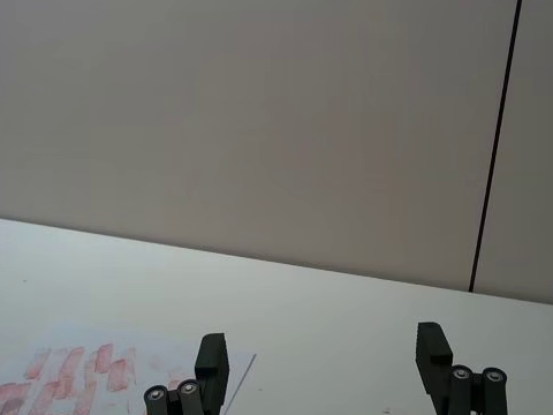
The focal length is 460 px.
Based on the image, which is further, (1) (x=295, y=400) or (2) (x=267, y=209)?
(2) (x=267, y=209)

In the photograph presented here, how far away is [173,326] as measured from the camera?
45.5cm

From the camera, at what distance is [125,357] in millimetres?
416

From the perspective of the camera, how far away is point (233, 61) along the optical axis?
51.0cm

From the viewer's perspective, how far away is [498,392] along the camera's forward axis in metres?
0.130

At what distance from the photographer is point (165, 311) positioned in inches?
18.84

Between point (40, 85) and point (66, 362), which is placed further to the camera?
point (40, 85)

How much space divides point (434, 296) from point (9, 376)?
412mm

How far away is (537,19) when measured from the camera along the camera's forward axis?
38.7 centimetres

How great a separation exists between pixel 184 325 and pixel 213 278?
0.090 metres

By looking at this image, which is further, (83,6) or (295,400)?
(83,6)

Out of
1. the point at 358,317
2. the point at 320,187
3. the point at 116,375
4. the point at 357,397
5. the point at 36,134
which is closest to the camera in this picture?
the point at 357,397

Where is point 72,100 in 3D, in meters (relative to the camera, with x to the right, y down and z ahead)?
(-0.265, -0.138, 0.613)

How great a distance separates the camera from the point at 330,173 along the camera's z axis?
51.0 centimetres

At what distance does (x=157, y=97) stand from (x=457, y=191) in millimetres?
366

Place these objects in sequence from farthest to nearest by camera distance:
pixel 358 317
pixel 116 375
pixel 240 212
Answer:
pixel 240 212, pixel 358 317, pixel 116 375

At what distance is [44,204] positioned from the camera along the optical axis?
698 millimetres

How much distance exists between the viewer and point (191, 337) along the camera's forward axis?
1.439ft

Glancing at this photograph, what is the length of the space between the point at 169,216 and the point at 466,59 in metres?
0.406

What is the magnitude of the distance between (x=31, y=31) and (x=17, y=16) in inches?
0.96

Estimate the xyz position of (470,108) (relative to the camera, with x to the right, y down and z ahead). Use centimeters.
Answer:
(18.9, -9.6, 43.1)

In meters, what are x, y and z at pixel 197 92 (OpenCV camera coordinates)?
(-0.091, -0.133, 0.539)

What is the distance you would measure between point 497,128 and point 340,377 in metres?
0.279
